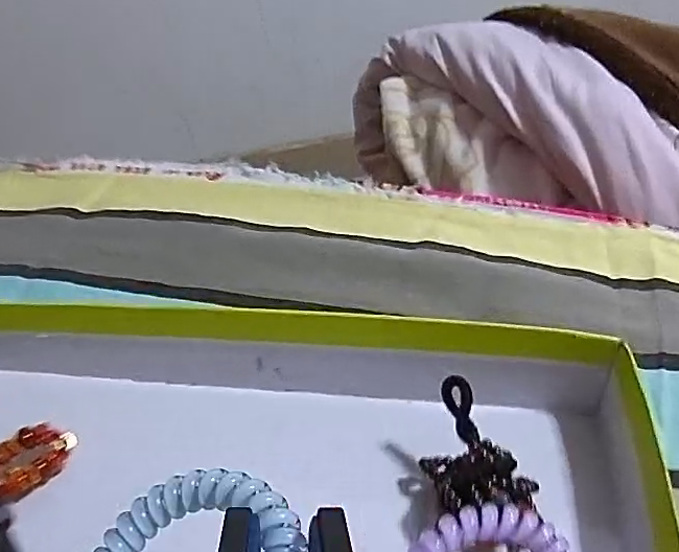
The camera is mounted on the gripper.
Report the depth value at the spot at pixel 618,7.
about 1.343 metres

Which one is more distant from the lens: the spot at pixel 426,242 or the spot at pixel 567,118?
the spot at pixel 567,118

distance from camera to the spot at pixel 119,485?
about 0.187 metres

